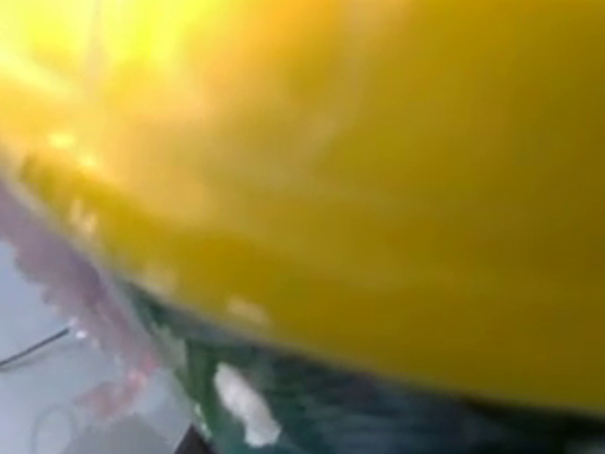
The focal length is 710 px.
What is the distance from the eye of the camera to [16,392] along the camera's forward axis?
129.3 centimetres

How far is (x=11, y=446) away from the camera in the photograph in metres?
1.238

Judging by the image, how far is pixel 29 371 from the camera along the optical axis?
51.59 inches

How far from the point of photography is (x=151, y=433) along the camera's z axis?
3.957 feet
